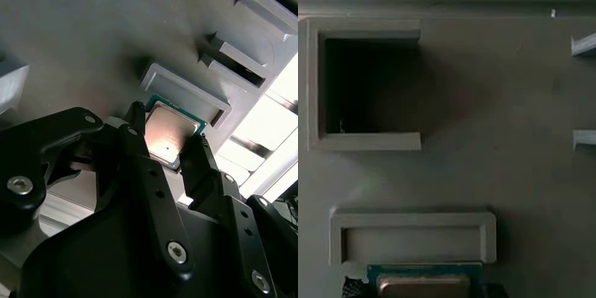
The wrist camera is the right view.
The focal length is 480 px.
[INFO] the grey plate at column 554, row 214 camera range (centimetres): 19
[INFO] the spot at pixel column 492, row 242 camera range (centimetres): 17
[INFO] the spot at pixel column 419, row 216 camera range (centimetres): 17
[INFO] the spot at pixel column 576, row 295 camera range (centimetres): 19
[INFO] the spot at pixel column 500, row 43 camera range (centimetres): 18
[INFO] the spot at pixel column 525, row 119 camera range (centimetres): 18
